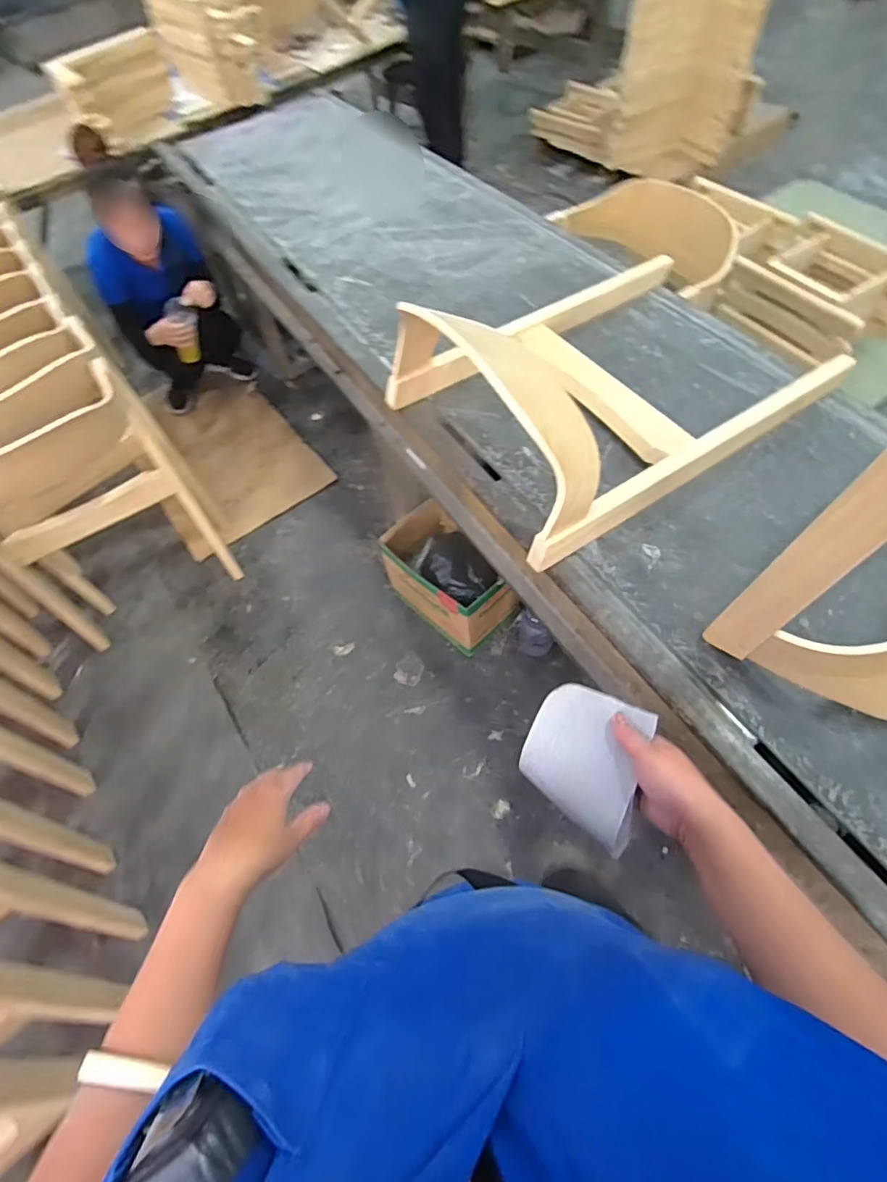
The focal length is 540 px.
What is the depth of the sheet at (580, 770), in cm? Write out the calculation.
Edge pixels: (655, 714), (604, 848)
Physical size: about 14.6 cm
Size in pixels = sqrt((655 - 604)^2 + (848 - 714)^2) = 143 px
Depth = focal length * physical size / size in pixels = 540 * 14.6 / 143 = 55.1 cm
